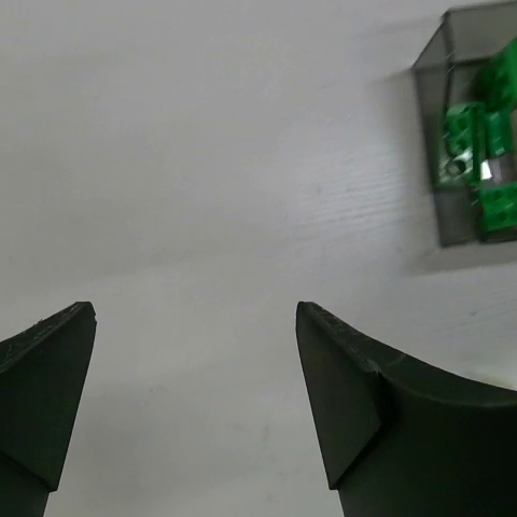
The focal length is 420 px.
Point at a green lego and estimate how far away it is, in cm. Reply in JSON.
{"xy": [505, 209], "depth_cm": 30.7}
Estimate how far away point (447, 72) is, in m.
0.29
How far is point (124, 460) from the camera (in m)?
0.34
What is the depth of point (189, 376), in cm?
34.0
